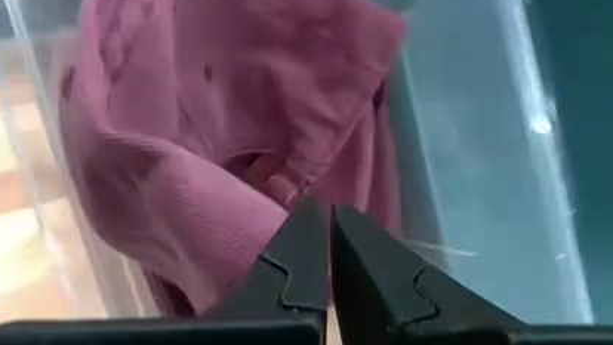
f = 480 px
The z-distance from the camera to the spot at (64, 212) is 28.0 cm.
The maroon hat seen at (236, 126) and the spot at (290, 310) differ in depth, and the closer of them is the spot at (290, 310).
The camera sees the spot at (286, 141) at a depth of 24.6 cm.
